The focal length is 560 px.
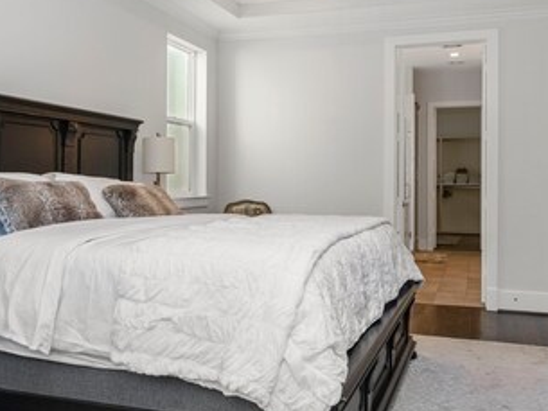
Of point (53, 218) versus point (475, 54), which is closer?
point (53, 218)

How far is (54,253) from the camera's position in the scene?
2.07 metres

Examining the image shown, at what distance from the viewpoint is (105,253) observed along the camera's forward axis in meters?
2.02

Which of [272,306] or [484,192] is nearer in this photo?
[272,306]

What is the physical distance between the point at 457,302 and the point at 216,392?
3.81 m

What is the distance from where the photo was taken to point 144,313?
6.35 feet

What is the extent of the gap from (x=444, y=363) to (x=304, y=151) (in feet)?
8.92

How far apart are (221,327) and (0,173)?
1744mm

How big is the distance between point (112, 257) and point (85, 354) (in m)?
0.36

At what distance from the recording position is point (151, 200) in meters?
3.46

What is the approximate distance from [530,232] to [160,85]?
3449mm

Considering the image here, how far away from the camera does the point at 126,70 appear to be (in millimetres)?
4336

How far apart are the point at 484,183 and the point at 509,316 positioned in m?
1.19

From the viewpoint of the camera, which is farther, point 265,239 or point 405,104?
point 405,104

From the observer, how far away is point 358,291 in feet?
7.20

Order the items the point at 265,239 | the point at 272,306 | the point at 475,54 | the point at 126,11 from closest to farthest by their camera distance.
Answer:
the point at 272,306 → the point at 265,239 → the point at 126,11 → the point at 475,54

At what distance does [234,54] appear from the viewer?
18.7 ft

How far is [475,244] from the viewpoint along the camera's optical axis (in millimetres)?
9387

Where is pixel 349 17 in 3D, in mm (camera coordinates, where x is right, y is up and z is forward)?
(699, 1739, 5031)

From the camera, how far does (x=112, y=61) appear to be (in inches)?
164

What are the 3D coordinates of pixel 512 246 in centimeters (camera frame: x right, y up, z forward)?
(211, -36, 481)

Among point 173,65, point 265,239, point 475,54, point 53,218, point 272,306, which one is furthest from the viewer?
point 475,54

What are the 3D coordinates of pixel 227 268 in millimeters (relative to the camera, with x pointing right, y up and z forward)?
(-152, -208, 1883)
